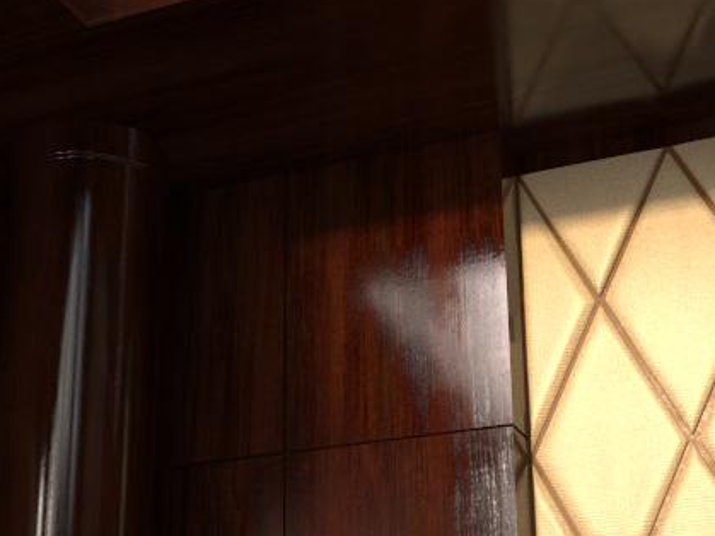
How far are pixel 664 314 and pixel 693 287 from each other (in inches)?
2.8

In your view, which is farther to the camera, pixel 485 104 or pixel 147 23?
pixel 485 104

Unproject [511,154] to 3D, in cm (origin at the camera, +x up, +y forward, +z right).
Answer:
(23, 309, 31)

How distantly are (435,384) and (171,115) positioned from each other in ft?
2.40

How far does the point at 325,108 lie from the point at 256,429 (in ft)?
2.10

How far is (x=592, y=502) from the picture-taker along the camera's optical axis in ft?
9.09

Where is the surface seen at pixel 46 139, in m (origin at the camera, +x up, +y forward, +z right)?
(0.25, 2.96, -0.61)

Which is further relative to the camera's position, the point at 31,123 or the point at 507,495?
the point at 31,123

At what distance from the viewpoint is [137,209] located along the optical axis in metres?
2.96

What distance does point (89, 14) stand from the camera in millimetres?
2682

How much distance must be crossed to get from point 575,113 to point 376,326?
0.56m

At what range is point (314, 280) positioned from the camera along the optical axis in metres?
3.07

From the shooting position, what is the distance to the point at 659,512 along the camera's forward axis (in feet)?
8.96

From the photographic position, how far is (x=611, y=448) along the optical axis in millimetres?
2798

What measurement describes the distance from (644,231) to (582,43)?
1.32ft

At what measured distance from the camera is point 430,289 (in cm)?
296

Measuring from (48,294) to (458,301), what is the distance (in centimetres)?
78

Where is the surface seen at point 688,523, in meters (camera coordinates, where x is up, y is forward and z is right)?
(-0.45, 2.69, 0.58)

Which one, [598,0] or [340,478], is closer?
[598,0]

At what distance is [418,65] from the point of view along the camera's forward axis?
111 inches

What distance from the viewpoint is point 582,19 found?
269 centimetres
